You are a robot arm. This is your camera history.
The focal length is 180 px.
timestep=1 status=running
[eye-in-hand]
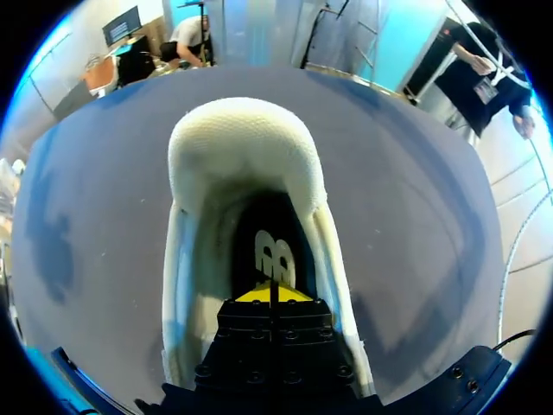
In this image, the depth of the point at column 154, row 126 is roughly 17.7 cm.
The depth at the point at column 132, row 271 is 12.6 cm.
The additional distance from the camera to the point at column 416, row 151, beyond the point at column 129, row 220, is 7.7 cm.
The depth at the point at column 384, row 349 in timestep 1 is 12.4 cm.
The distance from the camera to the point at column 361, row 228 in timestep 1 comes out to 16.3 cm.
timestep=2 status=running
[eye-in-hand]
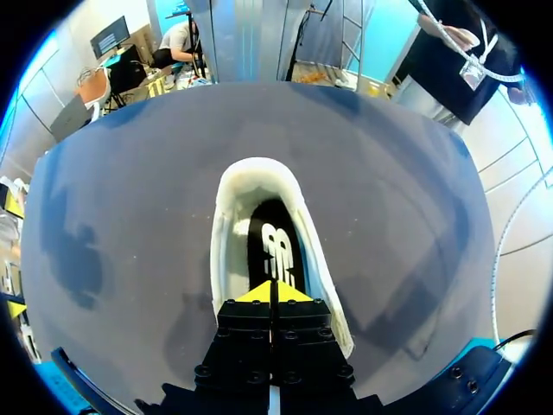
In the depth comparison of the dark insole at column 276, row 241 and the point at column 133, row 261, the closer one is the dark insole at column 276, row 241.
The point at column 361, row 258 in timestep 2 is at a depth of 20.3 cm.
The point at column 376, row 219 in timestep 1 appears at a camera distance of 16.8 cm.
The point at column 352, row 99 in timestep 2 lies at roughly 29.7 cm from the camera.
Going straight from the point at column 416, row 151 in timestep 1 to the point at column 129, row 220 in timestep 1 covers 39.5 cm.
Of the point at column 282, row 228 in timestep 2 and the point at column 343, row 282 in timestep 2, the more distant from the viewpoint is the point at column 343, row 282 in timestep 2.
